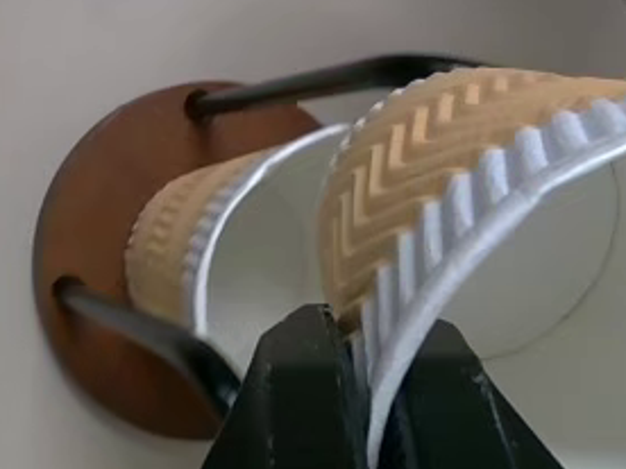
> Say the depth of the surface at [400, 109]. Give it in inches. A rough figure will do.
The camera is 5 in from the surface at [400, 109].
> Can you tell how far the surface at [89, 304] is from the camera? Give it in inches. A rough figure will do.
It's roughly 9 in from the lens.
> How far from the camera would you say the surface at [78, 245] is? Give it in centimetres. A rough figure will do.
The camera is 25 cm from the surface at [78, 245].
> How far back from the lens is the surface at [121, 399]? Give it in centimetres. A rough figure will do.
26 cm.
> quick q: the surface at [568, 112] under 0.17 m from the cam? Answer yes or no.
yes
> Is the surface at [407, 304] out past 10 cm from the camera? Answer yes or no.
no
